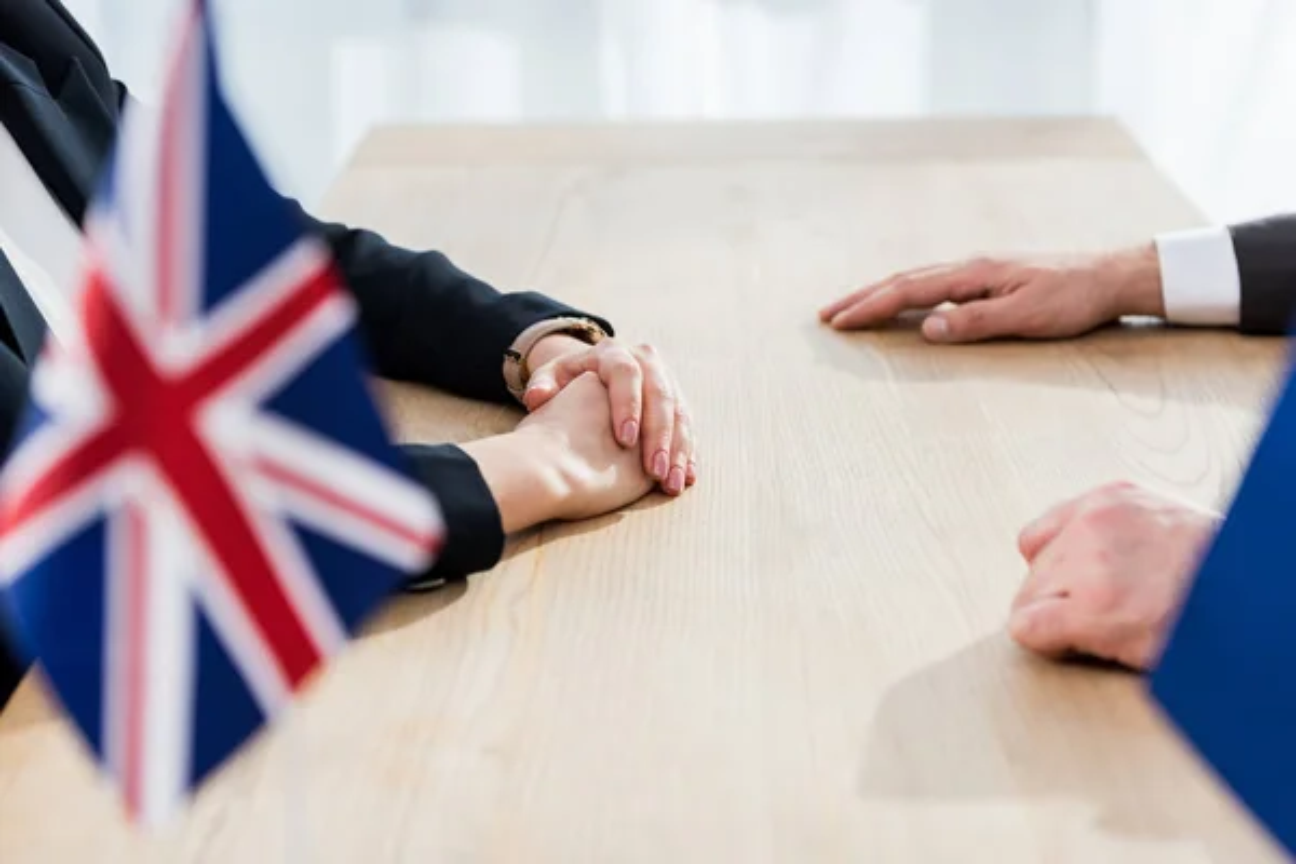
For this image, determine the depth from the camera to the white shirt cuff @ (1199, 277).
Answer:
Maybe 87.9in.
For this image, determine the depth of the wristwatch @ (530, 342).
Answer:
Maybe 83.0in.
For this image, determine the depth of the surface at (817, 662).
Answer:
Maybe 66.9in.
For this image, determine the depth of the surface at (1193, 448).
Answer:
Maybe 77.6in.
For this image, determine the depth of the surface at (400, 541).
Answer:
Maybe 54.3in.
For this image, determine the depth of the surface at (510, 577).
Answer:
Maybe 71.5in.
